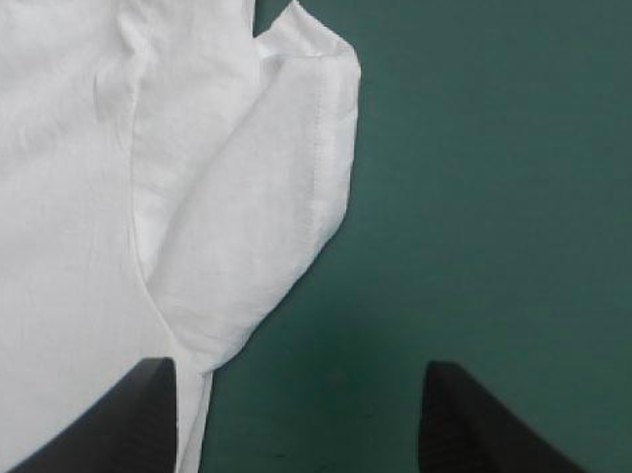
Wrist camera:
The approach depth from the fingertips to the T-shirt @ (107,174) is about 7.8 inches.
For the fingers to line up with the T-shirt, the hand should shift 3.5 inches left.
